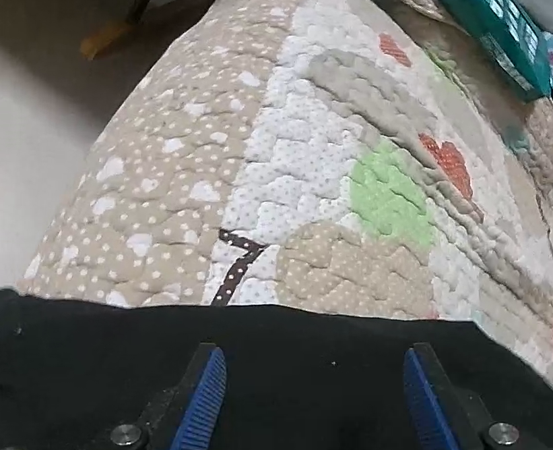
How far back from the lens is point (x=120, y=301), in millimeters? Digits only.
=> 172
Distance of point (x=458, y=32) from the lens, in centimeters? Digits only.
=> 43.8
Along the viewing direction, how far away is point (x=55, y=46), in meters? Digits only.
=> 0.520
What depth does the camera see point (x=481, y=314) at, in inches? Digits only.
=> 12.7
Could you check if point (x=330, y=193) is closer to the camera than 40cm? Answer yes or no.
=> Yes.
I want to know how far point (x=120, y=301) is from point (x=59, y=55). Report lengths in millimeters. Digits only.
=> 519
